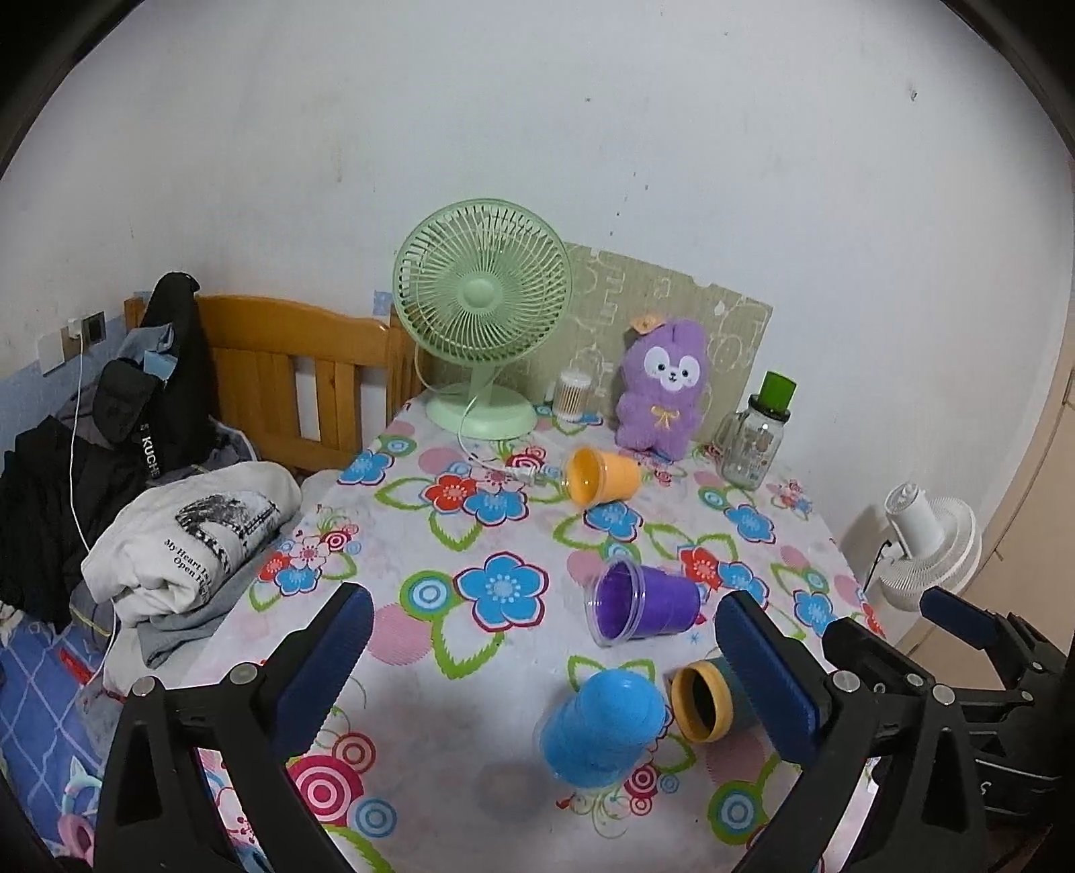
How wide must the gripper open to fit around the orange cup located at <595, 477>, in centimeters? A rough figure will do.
6 centimeters.
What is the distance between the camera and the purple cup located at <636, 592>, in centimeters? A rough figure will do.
30 centimeters.
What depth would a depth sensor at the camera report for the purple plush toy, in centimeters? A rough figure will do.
60 centimeters.
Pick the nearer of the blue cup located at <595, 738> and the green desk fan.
The blue cup.
